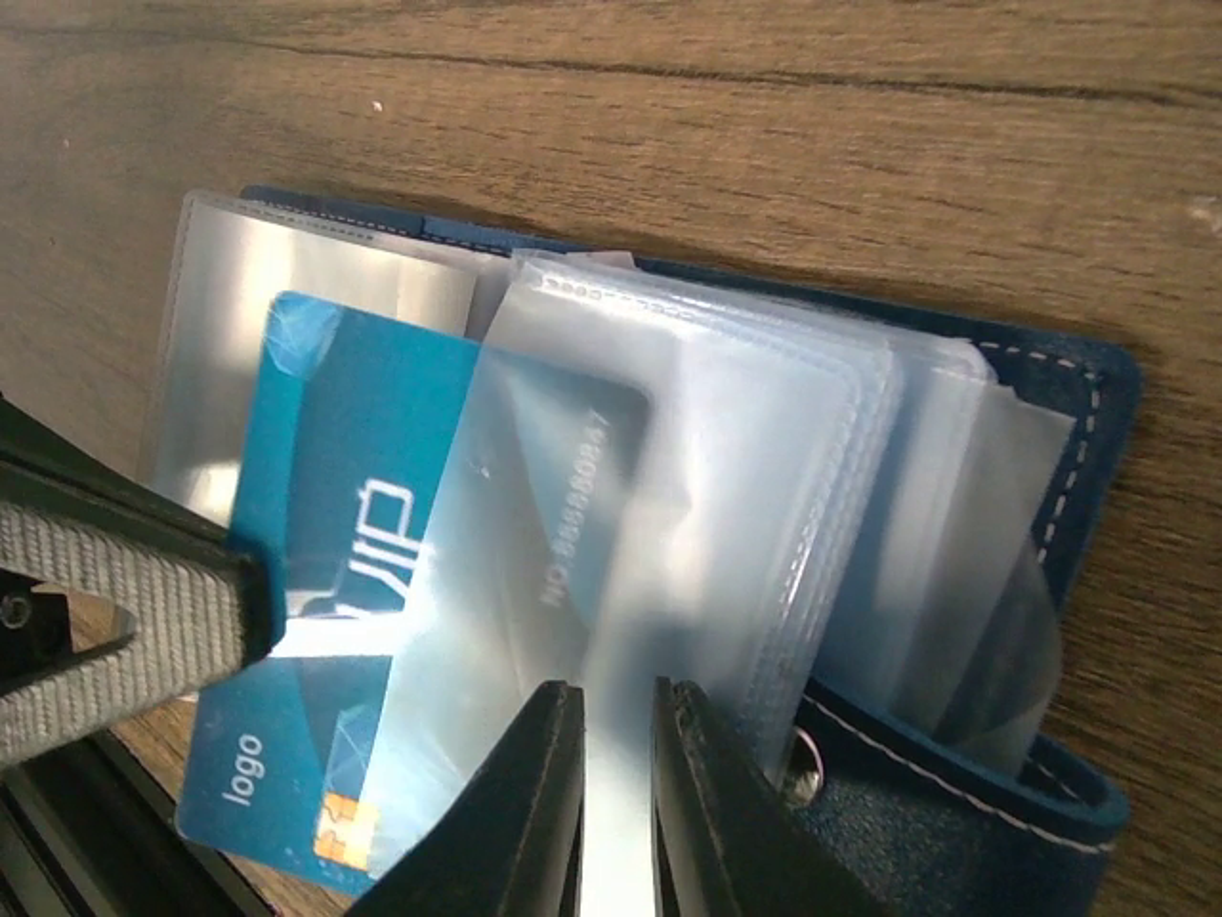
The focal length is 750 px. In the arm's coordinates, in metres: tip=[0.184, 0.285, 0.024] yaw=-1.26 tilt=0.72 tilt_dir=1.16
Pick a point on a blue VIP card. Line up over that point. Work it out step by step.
Blue VIP card: at (384, 421)
Going straight down, the gripper lands at: (619, 727)
Gap right in the picture ~ -0.026 m
Gap up in the picture ~ 0.039 m
Picture right, in the arm's axes = (cos(yaw), sin(yaw)) = (cos(-1.26), sin(-1.26)) = (0.306, -0.952)
Picture up, in the arm's axes = (-sin(yaw), cos(yaw)) = (0.952, 0.306)
Move = gap right * picture right + gap up * picture up = -0.026 * (0.306, -0.952) + 0.039 * (0.952, 0.306) = (0.029, 0.037) m
New position = tip + move = (0.184, 0.285) + (0.029, 0.037) = (0.213, 0.322) m
Distance to move = sqrt(0.029**2 + 0.037**2) = 0.047 m
Lined up already (within 0.02 m)? 0.047 >= 0.02, so no
